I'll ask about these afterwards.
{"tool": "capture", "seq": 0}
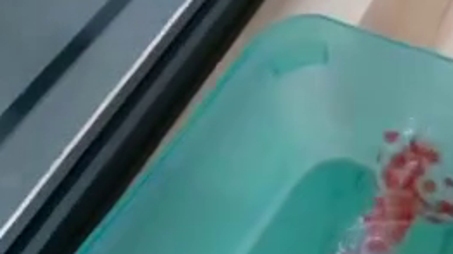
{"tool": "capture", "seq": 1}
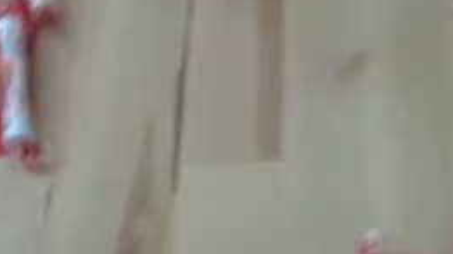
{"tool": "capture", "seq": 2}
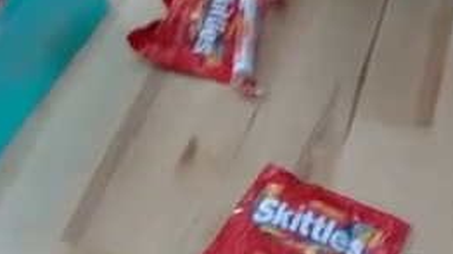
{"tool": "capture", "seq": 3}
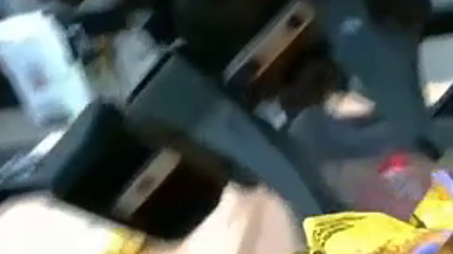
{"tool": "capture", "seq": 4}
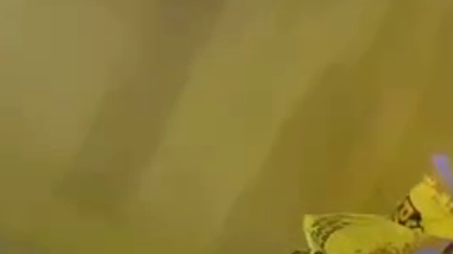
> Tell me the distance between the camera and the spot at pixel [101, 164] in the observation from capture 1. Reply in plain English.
Maybe 249 mm.
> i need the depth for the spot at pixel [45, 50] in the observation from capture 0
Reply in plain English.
The depth is 1768 mm.
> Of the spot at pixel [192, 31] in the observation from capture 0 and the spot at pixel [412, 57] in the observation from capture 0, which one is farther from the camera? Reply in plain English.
The spot at pixel [192, 31] in the observation from capture 0 is more distant.
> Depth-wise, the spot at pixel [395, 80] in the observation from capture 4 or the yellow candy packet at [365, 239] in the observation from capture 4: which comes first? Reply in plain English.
The nearer one is the yellow candy packet at [365, 239] in the observation from capture 4.
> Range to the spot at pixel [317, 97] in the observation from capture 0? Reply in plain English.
About 199 mm from the camera.
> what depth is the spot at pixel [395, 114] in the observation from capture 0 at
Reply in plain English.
Maybe 183 mm.
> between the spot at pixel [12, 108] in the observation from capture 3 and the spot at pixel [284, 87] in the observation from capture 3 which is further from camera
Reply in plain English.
My answer is the spot at pixel [12, 108] in the observation from capture 3.
